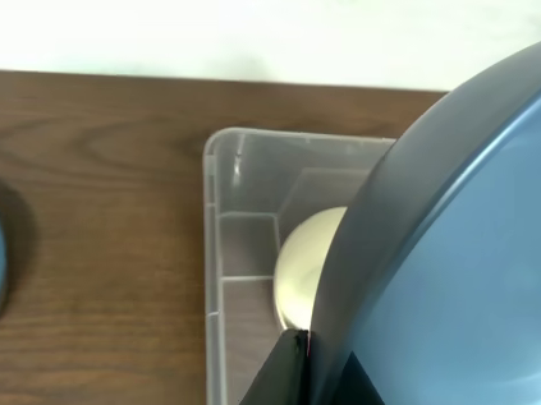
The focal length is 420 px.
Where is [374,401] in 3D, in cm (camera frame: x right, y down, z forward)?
(1.6, 3.0, 6.1)

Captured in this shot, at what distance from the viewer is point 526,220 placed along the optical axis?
0.121 metres

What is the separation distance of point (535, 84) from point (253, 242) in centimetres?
39.6

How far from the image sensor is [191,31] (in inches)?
18.88

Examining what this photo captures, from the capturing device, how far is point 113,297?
39.6 centimetres

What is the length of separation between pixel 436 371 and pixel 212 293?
0.591ft

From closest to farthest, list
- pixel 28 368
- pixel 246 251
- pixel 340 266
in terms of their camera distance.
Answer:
pixel 340 266 → pixel 28 368 → pixel 246 251

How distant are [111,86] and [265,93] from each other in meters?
0.188

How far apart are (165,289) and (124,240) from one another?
0.212 ft

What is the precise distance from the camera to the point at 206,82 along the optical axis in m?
0.543

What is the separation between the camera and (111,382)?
363 millimetres

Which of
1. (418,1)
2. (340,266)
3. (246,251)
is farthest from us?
(418,1)

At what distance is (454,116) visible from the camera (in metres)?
0.074

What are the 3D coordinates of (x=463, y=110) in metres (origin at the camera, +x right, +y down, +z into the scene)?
(0.035, -0.017, 0.073)

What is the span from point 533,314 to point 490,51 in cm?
58.0

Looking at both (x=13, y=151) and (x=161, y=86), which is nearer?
(x=13, y=151)

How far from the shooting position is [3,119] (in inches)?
18.01

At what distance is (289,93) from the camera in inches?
22.30

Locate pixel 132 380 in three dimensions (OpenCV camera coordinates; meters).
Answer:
(-0.118, 0.154, 0.367)

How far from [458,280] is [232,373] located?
12.13 inches

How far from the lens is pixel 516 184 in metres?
0.115

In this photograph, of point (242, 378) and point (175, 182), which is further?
point (175, 182)

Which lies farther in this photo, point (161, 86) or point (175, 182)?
point (161, 86)
